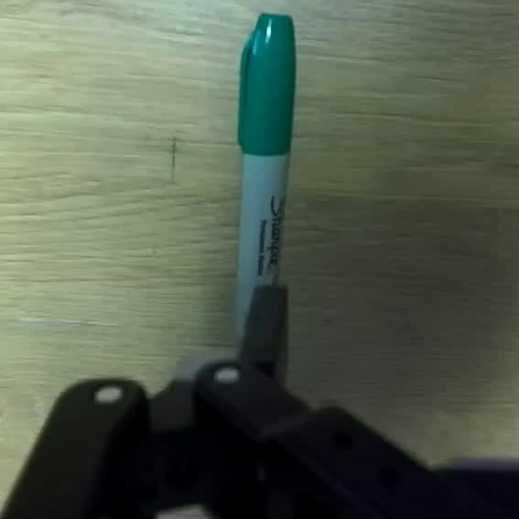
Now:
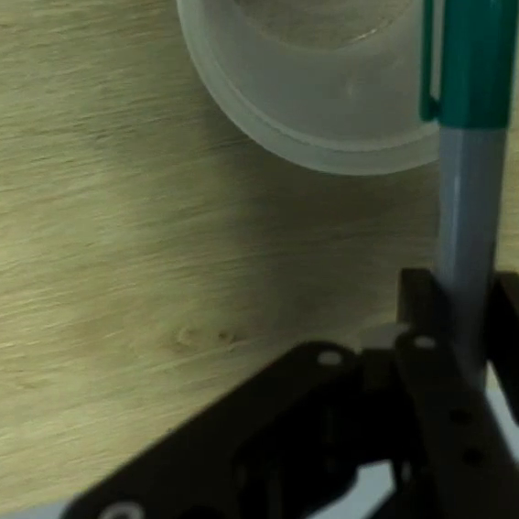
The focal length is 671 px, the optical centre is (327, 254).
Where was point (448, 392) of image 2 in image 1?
on the gripper
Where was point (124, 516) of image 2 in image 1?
on the gripper
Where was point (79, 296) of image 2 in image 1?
out of view
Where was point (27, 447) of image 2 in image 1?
out of view
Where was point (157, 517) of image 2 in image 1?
on the gripper
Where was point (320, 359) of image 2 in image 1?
on the gripper
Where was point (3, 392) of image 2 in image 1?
out of view
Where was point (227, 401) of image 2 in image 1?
on the gripper
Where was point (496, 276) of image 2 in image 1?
on the gripper
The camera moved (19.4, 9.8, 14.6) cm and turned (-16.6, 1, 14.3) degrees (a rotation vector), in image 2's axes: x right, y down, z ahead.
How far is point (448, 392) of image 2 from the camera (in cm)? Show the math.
Same point in image 1: it moves with the camera, so can't triangulate
Estimated depth ≈ 10.7 cm
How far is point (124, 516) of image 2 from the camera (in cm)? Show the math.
Same point in image 1: it moves with the camera, so can't triangulate
Estimated depth ≈ 8.7 cm
